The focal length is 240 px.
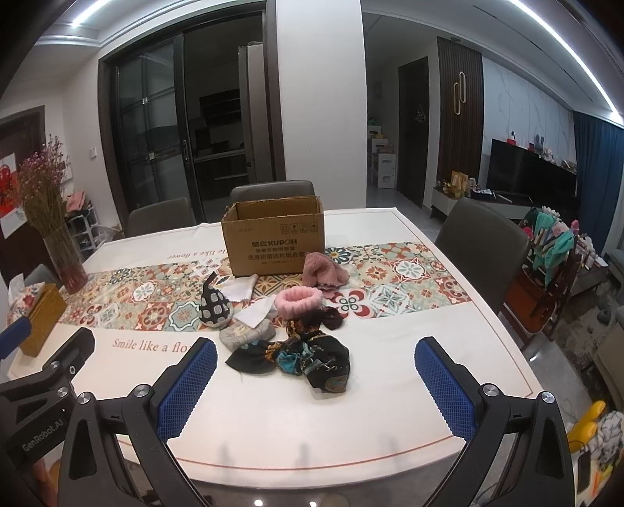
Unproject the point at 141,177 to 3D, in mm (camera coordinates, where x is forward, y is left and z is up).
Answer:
(1562, 1508, 786)

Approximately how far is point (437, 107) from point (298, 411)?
304.1cm

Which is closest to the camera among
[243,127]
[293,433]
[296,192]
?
[293,433]

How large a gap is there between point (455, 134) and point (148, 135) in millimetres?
3100

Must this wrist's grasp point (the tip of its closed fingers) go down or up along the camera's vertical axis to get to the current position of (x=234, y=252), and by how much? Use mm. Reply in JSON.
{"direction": "up", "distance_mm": 75}

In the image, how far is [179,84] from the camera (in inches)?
46.39

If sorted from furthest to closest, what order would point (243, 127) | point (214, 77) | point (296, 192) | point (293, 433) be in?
point (214, 77) > point (243, 127) > point (296, 192) > point (293, 433)

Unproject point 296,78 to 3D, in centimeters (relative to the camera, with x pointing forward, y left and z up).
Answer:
(123.3, 12.8, 127.2)

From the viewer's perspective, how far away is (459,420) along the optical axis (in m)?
0.060

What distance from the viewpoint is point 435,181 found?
250.0 cm

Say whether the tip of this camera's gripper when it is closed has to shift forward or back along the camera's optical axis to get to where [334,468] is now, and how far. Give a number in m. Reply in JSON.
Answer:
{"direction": "forward", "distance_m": 0.101}

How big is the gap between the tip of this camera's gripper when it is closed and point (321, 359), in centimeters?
22.1

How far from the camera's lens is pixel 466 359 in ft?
1.151

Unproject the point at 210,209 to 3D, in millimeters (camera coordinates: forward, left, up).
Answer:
(3140, 1520, 852)

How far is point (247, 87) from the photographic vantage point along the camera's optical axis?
141.7 cm

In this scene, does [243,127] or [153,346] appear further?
[243,127]

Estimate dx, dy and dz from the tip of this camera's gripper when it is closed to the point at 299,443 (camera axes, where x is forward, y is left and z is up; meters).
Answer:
(0.135, 0.023, -0.202)

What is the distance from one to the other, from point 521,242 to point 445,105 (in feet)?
7.982

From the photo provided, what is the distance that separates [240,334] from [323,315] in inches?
6.30

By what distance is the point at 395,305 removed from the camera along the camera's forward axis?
1.588 feet

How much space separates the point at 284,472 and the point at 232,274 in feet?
1.607

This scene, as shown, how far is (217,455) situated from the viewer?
23.9cm

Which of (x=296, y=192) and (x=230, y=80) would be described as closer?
(x=296, y=192)

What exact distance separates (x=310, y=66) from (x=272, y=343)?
1679mm

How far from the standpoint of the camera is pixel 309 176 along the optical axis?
1646mm

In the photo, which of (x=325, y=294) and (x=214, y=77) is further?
(x=214, y=77)

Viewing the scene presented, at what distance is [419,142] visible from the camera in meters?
2.727
